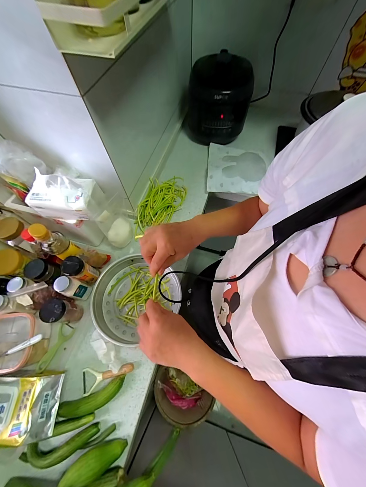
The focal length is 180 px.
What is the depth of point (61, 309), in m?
0.48
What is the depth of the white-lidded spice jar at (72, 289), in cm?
54.1
